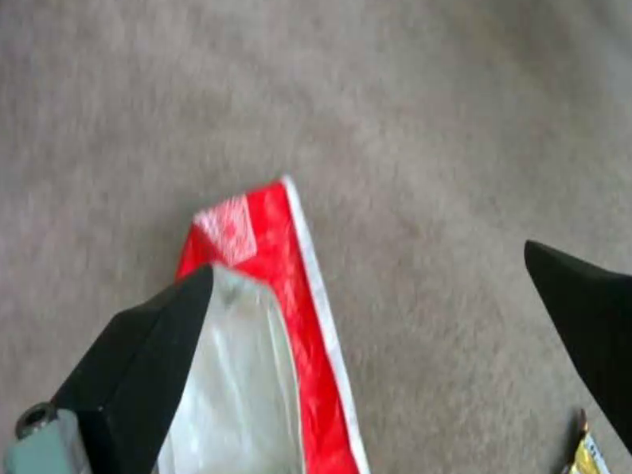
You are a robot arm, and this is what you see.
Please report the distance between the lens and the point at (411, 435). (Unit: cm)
roughly 24.9 centimetres
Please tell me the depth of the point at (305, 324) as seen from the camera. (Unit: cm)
roughly 21.9 centimetres
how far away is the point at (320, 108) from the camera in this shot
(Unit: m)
roughly 0.263 metres
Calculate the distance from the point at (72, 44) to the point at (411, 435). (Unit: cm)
roughly 25.7 centimetres
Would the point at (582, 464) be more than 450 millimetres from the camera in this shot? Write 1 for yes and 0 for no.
0
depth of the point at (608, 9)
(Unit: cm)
roughly 47.1 centimetres
